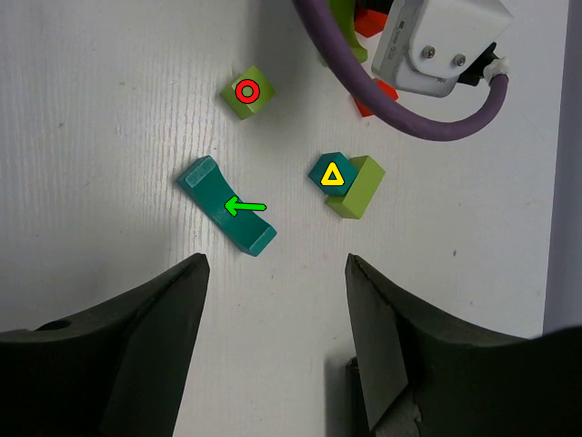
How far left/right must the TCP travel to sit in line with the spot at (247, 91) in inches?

left 1.0 inches

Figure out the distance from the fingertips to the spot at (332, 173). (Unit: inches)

approx. 6.0 inches

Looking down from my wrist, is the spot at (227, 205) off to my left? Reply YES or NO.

YES

